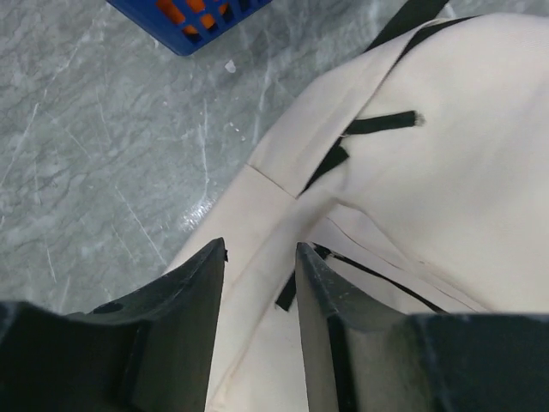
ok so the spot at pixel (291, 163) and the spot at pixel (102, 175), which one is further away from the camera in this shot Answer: The spot at pixel (102, 175) is further.
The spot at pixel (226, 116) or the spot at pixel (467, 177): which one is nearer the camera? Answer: The spot at pixel (467, 177) sits closer.
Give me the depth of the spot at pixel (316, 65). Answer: It's 27.8 centimetres away.
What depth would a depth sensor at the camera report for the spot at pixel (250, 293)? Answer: Close to 24.1 centimetres.
